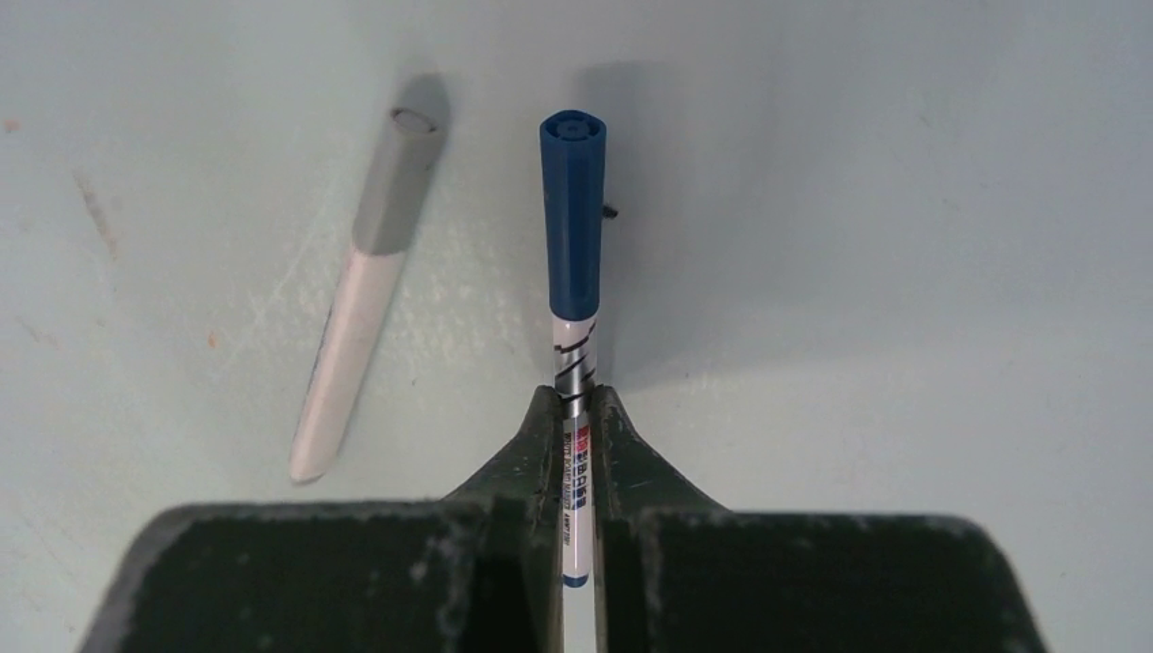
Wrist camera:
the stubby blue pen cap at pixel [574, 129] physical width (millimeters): 11
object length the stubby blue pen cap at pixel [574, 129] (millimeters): 43
